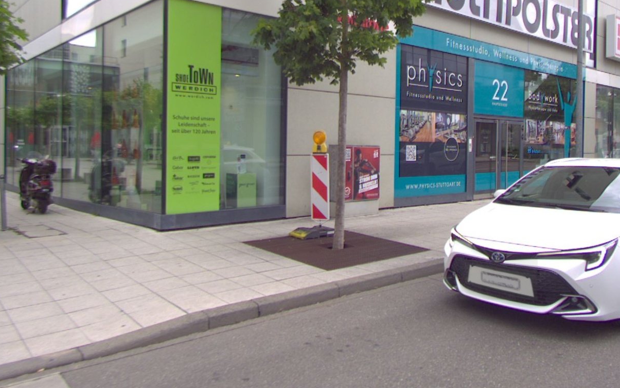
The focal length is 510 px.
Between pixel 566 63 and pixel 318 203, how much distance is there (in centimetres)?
1232

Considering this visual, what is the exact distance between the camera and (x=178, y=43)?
26.8 ft

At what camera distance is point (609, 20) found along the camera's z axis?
704 inches

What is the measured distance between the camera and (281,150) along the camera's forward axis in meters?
9.92

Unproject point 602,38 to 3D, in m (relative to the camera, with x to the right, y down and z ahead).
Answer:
(10.67, -5.41, 17.79)

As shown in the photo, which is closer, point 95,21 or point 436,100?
point 95,21

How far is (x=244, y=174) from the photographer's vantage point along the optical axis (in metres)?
9.38

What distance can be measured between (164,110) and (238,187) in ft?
6.39

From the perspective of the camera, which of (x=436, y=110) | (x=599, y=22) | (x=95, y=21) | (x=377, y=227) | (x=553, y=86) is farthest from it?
(x=553, y=86)

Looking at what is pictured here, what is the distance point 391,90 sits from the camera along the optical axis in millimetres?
11263

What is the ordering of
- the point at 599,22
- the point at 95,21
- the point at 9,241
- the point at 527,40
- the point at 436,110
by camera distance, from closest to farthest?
1. the point at 9,241
2. the point at 95,21
3. the point at 436,110
4. the point at 527,40
5. the point at 599,22

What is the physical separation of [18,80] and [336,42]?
48.0 meters

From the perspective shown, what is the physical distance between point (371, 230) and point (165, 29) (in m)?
4.57

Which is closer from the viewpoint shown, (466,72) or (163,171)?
(163,171)

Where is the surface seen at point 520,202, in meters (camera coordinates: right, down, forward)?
(2.25, 0.08, 5.37)

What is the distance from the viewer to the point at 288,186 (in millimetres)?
9747

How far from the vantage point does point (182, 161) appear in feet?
27.7

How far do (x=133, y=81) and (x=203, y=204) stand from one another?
403cm

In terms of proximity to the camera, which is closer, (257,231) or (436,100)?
(257,231)

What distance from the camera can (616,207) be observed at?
15.3 feet

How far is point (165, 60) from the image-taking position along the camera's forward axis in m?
8.00

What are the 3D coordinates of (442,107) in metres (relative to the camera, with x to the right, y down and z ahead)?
(3.29, -2.07, 12.42)

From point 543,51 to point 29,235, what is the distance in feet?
47.2
